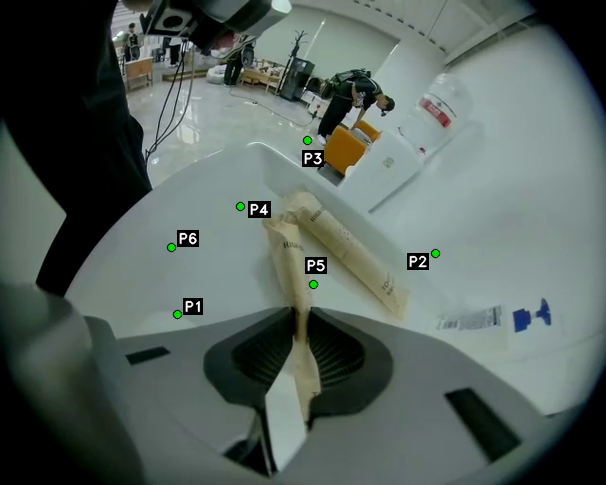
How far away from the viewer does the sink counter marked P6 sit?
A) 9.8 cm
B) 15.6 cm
A
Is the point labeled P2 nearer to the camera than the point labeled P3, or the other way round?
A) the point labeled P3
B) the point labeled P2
B
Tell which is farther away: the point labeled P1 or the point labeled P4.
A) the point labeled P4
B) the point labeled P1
A
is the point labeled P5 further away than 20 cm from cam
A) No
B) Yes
A
